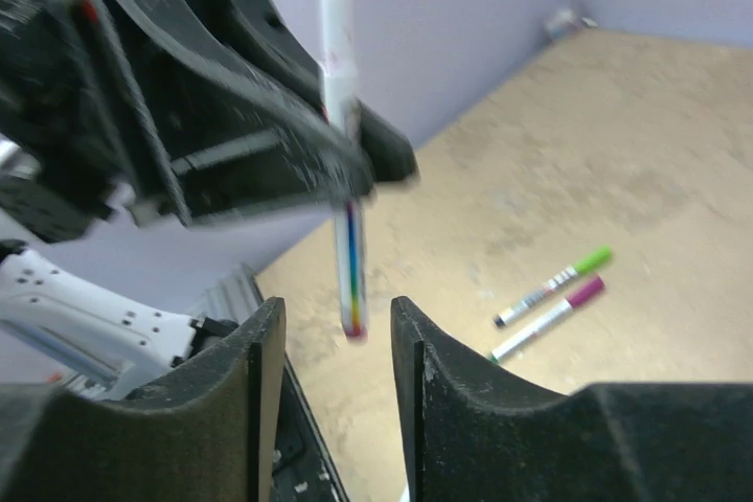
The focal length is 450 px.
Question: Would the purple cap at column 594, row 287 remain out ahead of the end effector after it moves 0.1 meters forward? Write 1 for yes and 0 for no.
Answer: 1

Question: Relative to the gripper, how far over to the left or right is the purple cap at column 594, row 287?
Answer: right: 25.6 centimeters

